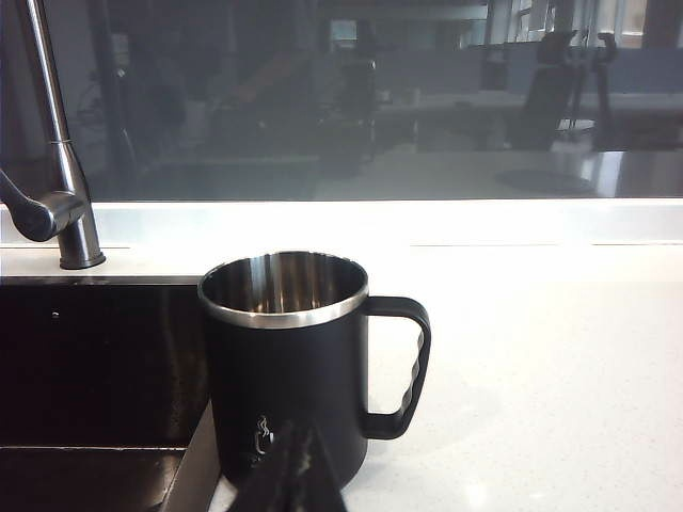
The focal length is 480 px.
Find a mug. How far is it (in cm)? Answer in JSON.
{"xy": [287, 363], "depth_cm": 21.1}
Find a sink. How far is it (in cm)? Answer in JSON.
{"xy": [96, 363], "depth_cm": 40.8}
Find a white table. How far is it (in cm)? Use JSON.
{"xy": [534, 363], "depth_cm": 36.9}
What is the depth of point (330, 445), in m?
0.24
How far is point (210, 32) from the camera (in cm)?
55.7
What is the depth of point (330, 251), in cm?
60.4
